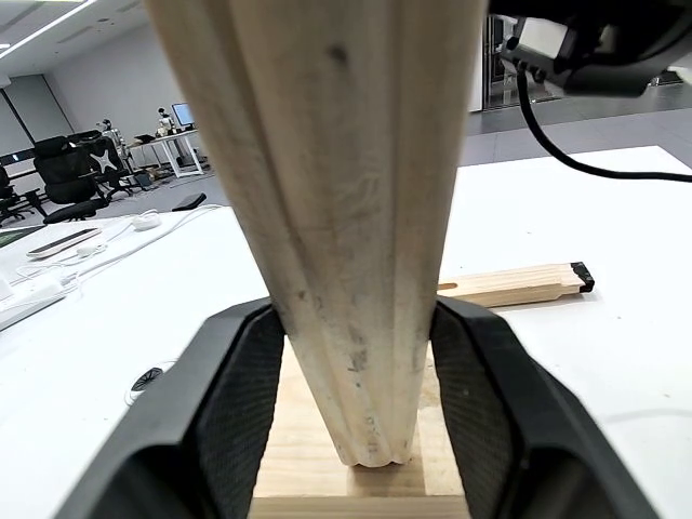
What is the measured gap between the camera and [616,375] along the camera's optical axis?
0.735 feet

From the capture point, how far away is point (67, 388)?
331mm

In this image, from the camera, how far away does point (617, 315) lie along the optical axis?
0.880ft

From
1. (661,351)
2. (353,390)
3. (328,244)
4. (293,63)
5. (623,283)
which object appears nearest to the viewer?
(293,63)

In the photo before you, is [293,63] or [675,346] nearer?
[293,63]

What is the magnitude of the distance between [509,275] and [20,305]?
68.6 cm

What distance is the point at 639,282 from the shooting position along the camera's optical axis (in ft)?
0.970

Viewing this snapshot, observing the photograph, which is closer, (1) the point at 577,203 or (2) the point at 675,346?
(2) the point at 675,346

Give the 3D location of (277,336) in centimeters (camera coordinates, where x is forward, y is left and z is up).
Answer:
(8.6, 2.0, -1.4)

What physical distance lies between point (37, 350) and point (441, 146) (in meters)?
0.554

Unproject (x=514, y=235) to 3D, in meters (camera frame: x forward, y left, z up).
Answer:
(0.410, -0.201, 0.060)

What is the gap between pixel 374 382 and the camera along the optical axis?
0.102 metres

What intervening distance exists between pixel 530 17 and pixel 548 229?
1.213ft

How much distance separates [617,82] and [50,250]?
105.2 cm

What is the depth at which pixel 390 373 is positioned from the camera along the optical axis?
0.327ft

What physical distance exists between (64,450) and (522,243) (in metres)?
0.490

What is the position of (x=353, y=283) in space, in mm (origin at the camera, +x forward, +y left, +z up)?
(70, 0, 0)

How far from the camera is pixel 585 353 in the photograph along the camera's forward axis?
0.245 metres

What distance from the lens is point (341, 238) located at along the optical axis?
61mm

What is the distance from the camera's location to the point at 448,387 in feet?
0.265

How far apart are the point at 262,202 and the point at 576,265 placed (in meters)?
0.338

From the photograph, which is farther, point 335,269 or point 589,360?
point 589,360

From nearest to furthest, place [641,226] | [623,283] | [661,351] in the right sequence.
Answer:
1. [661,351]
2. [623,283]
3. [641,226]
